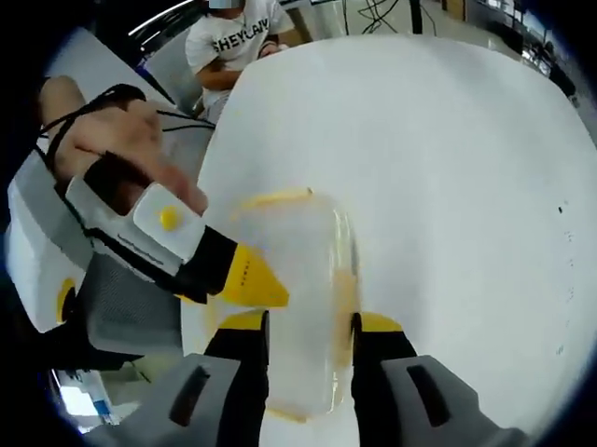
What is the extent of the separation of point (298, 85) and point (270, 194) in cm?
22.4

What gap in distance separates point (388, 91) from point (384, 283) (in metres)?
0.265

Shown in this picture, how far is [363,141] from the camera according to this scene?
0.710 ft

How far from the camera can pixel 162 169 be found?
0.068 metres

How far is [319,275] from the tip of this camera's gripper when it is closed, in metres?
0.067

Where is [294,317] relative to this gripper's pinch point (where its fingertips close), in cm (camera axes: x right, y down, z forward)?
(-2.3, 4.0, 6.4)

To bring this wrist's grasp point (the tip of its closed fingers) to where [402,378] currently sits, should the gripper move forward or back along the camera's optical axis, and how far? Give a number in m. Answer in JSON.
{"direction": "back", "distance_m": 0.084}

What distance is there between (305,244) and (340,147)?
0.123 m

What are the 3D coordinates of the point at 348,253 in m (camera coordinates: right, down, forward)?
(0.042, 0.027, 0.190)

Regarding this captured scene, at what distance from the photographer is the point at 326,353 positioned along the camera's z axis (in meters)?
0.170

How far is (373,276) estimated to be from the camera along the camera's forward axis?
17.6cm

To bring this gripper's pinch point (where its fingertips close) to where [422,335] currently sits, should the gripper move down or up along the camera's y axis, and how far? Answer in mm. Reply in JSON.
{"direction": "down", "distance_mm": 49}

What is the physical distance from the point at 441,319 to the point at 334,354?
112 millimetres

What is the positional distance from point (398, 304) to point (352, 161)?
0.161 meters

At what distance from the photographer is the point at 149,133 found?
6.7 centimetres

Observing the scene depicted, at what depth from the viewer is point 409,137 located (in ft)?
0.647

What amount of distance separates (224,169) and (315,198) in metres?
0.171

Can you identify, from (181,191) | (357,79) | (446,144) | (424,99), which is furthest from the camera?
(357,79)

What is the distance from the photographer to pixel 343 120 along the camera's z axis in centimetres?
23.3

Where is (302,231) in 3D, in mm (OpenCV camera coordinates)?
(-3, 6, 213)

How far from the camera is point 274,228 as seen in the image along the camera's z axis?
227 millimetres

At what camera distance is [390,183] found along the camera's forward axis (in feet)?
0.633

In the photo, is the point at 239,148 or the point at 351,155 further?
the point at 239,148

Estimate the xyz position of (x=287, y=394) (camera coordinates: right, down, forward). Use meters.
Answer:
(-0.021, 0.196, 0.167)

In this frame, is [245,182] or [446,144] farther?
[245,182]

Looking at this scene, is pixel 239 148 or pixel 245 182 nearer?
pixel 245 182

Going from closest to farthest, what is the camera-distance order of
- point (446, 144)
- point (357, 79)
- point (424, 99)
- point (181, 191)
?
point (181, 191)
point (446, 144)
point (424, 99)
point (357, 79)
